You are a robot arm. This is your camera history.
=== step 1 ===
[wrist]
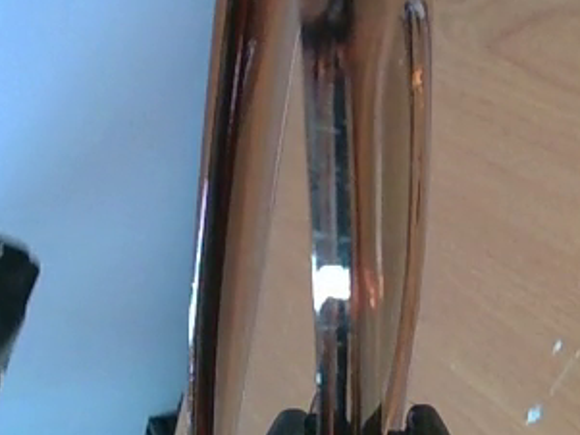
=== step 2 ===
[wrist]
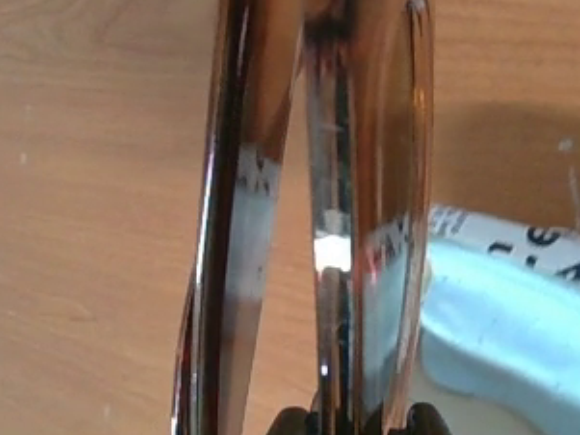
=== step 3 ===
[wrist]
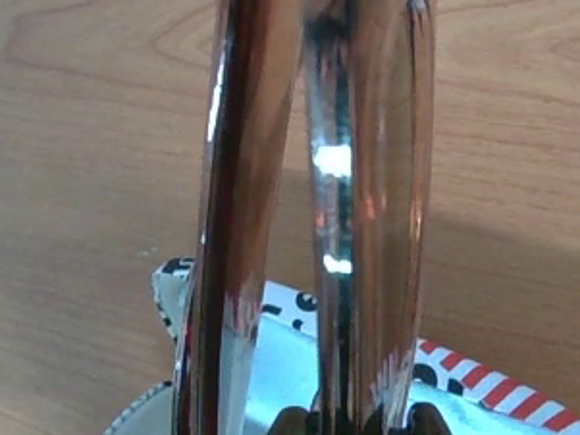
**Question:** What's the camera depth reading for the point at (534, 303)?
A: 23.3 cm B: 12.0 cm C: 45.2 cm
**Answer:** A

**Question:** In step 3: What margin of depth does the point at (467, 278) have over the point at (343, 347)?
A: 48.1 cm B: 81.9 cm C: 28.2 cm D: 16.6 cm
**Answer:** D

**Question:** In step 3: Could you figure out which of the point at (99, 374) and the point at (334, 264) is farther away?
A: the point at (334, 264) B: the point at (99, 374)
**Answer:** B

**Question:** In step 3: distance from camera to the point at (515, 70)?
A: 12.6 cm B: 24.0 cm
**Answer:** B

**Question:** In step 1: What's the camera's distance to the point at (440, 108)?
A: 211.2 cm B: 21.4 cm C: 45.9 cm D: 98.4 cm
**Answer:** C

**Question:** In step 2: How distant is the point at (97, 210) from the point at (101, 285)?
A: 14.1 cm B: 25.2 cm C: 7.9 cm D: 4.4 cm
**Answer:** D

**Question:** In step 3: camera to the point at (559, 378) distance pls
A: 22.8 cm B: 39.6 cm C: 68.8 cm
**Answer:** A

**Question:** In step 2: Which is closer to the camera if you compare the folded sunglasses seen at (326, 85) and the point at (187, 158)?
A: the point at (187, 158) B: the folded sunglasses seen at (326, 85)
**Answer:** B

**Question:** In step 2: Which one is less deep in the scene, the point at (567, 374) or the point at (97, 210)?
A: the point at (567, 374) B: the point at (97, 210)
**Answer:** A

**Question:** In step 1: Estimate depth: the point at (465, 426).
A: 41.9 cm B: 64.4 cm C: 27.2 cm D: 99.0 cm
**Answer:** A

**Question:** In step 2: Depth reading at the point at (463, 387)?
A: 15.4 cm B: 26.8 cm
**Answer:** B

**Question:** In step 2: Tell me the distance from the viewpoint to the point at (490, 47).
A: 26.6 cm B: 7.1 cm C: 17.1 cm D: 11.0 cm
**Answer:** A

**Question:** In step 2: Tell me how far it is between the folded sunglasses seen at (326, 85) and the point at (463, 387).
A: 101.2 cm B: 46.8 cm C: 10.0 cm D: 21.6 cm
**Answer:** D

